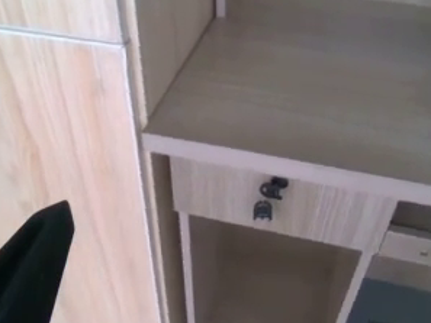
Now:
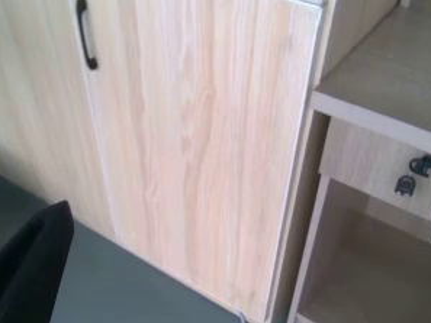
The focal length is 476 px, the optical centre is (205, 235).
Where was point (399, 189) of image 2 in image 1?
[258, 214]
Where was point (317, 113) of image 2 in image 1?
[154, 155]
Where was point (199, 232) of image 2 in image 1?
[71, 291]
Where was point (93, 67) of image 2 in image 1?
out of view
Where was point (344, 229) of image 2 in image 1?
[223, 245]
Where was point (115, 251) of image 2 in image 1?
out of view
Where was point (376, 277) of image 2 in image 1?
[266, 282]
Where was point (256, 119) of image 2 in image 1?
[92, 171]
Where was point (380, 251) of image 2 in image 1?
[264, 254]
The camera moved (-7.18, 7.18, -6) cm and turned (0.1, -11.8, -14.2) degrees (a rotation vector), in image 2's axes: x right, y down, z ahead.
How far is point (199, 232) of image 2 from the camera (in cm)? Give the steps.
In image 1: (71, 291)
Lens distortion: small
Without the rotation = (71, 291) rotated by (-0.1, 11.8, 14.2) degrees = (162, 268)
Shift in x = 162 - 199 = -37 px
Pixels from centre = 162 - 205 = -43 px
Depth = (focal length * move right - pixels from centre * move ahead) / shift = (476 * (-7.18) - (-43) * (-6)) / (-37) = (-3417.68 - 258) / (-37) = -3675.68 / (-37) = 99.3 cm
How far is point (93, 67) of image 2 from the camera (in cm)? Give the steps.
In image 1: out of view, so can't triangulate
Depth ~ 82.9 cm
